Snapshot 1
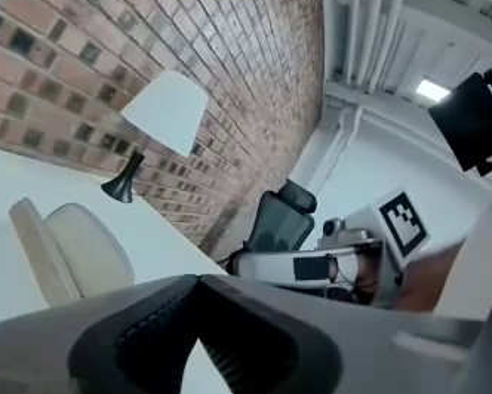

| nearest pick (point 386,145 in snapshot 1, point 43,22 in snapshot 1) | point 43,22 in snapshot 1 |
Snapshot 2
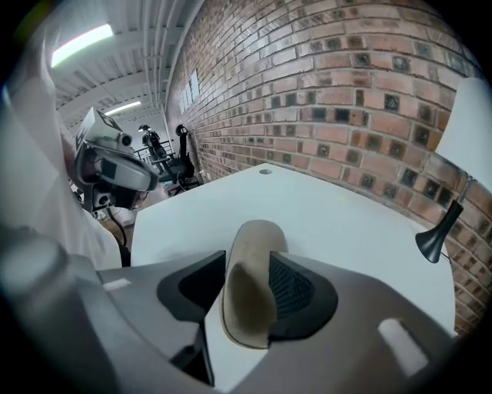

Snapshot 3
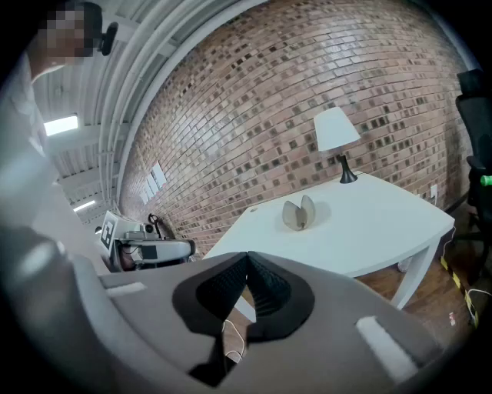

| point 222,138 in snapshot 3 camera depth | 2.7 feet |
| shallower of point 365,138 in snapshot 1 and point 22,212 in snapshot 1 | point 22,212 in snapshot 1 |
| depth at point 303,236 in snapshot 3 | 1.1 feet |
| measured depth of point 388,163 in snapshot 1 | 8.9 feet |
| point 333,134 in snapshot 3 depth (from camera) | 1.3 feet |
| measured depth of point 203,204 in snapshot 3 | 3.7 feet |
